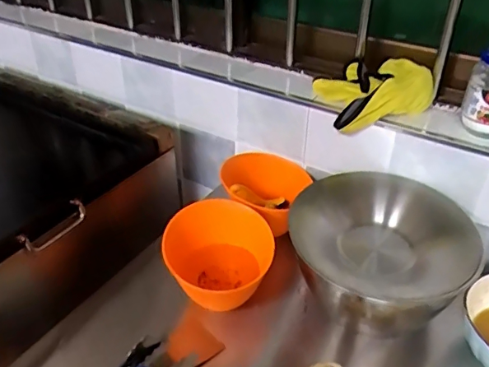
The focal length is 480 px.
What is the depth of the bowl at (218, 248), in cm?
73.5
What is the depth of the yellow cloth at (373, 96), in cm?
80.7
